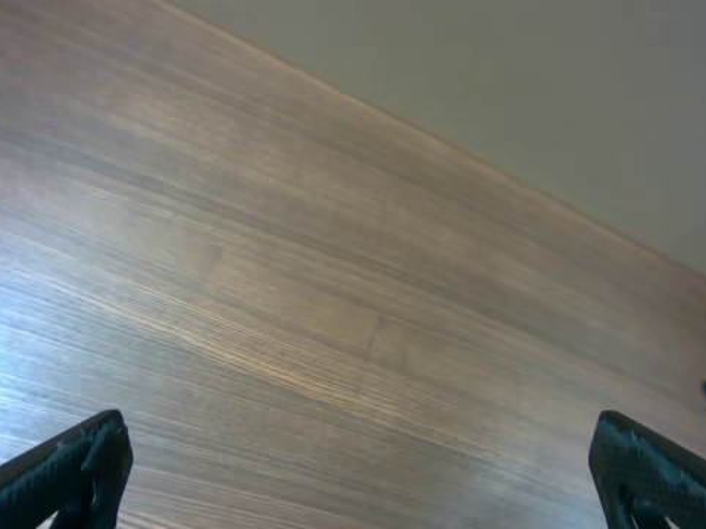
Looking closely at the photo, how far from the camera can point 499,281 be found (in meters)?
0.55

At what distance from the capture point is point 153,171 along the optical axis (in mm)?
456

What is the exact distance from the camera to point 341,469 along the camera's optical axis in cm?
39.1

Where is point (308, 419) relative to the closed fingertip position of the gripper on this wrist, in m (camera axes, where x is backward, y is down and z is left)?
(-0.305, 0.096, 0.039)

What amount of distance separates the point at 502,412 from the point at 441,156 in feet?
1.06

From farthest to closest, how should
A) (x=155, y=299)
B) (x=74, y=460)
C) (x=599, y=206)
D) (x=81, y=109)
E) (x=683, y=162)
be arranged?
(x=599, y=206), (x=683, y=162), (x=81, y=109), (x=155, y=299), (x=74, y=460)

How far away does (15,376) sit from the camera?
0.34 m

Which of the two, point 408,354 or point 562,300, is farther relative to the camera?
point 562,300

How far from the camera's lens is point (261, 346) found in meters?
0.41

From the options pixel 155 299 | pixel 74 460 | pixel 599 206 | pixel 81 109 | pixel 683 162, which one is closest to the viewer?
pixel 74 460

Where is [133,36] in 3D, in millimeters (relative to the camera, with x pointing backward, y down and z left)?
(-523, -249, 239)

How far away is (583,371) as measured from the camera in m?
0.54

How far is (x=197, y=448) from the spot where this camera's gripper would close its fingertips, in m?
0.31

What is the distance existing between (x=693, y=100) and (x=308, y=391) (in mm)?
490

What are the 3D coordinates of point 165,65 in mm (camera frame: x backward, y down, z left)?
(-520, -216, 203)

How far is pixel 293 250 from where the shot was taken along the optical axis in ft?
1.55

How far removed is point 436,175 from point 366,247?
0.514ft

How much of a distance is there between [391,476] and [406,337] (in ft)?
0.43

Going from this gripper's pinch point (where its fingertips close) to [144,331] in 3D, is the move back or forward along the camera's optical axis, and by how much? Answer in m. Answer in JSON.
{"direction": "forward", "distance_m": 0.291}

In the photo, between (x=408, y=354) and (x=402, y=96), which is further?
(x=402, y=96)

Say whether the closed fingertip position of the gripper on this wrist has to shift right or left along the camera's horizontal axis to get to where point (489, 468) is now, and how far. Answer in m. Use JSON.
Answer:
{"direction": "right", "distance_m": 0.126}

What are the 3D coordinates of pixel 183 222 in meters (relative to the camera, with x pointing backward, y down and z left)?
(-0.443, -0.039, 0.156)

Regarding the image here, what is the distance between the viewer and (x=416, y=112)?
23.62 inches

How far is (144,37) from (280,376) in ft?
1.32

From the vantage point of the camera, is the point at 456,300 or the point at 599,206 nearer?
the point at 456,300

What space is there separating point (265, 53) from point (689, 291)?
677mm

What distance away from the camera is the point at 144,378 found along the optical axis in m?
0.37
